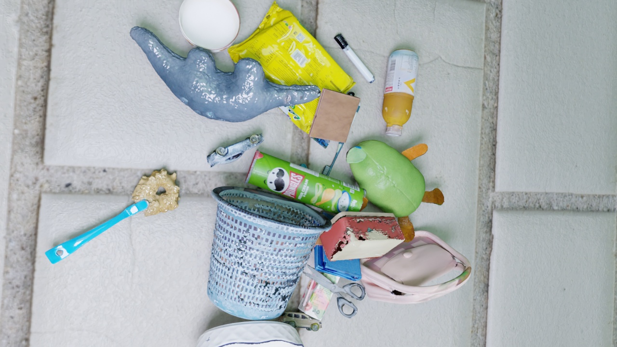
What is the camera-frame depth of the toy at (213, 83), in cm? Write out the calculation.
Edges: (130, 35), (320, 91)
Actual span across the line of sight: about 37.0 cm
Apparent span = sqrt((320 - 130)^2 + (91 - 35)^2) = 198 px
Focal length: about 440 px
Distance from the camera = focal length * actual span / apparent span = 440 * 37.0 / 198 = 82.2 cm
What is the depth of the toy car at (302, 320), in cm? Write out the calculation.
Edges: (282, 314), (319, 329)
Actual span across the line of sight: about 8.2 cm
Apparent span = sqrt((319 - 282)^2 + (329 - 314)^2) = 40 px
Distance from the camera = focal length * actual span / apparent span = 440 * 8.2 / 40 = 90.2 cm
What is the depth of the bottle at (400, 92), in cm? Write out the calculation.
Edges: (404, 49), (393, 136)
Actual span across the line of sight: about 19.8 cm
Apparent span = sqrt((404 - 393)^2 + (136 - 49)^2) = 88 px
Distance from the camera = focal length * actual span / apparent span = 440 * 19.8 / 88 = 99.0 cm
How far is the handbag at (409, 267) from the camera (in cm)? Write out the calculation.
Edges: (360, 266), (471, 267)
Actual span across the line of sight: about 22.7 cm
Apparent span = sqrt((471 - 360)^2 + (267 - 266)^2) = 111 px
Distance from the camera = focal length * actual span / apparent span = 440 * 22.7 / 111 = 90.0 cm
